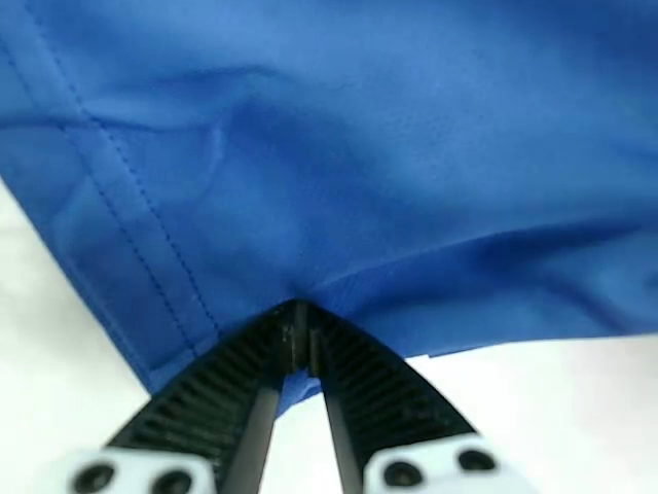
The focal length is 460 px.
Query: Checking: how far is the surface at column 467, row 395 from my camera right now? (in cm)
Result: 13.3 cm
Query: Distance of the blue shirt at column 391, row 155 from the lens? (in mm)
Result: 105 mm
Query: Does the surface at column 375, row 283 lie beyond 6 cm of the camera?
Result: Yes
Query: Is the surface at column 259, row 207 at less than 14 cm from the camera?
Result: Yes
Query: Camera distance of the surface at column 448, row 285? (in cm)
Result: 12.2 cm
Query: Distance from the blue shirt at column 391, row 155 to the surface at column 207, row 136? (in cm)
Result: 4.1 cm
